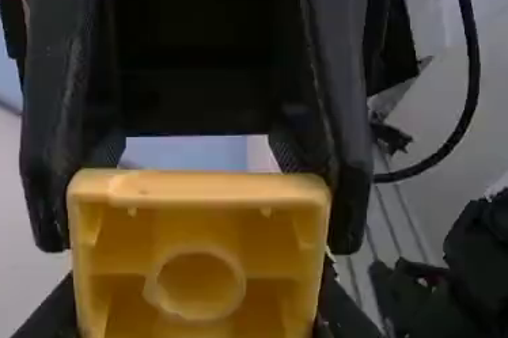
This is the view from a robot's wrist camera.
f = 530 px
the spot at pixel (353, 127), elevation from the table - 30 cm.
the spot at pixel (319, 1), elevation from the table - 31 cm.
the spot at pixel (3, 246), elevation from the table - 0 cm.
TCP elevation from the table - 25 cm.
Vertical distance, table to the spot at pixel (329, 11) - 31 cm.
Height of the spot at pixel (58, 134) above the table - 28 cm.
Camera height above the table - 32 cm.
